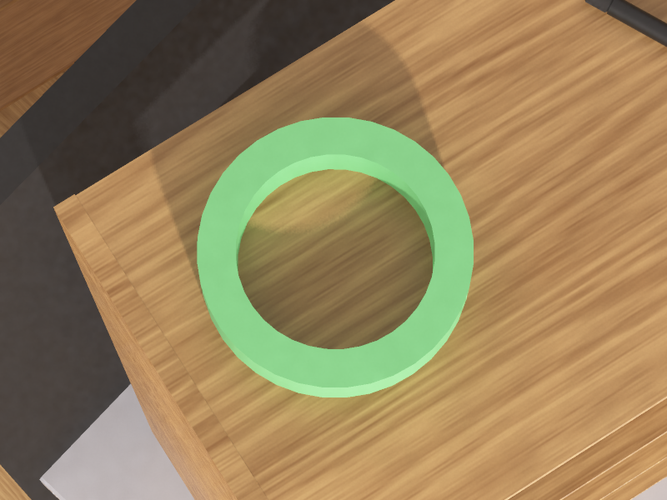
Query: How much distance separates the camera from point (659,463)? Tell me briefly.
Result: Somewhere near 1.657 m.
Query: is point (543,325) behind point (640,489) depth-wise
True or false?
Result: False.
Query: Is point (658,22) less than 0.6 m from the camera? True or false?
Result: False.
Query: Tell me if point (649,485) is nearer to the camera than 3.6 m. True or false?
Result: True.
